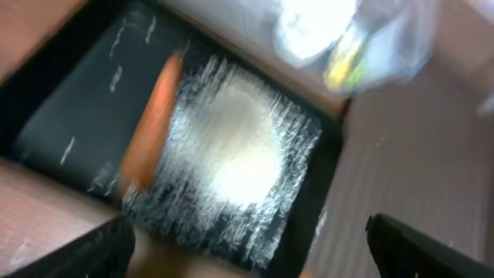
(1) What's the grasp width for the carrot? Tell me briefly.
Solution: Around 2.4 centimetres, I'd say.
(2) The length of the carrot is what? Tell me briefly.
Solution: 13.9 centimetres.
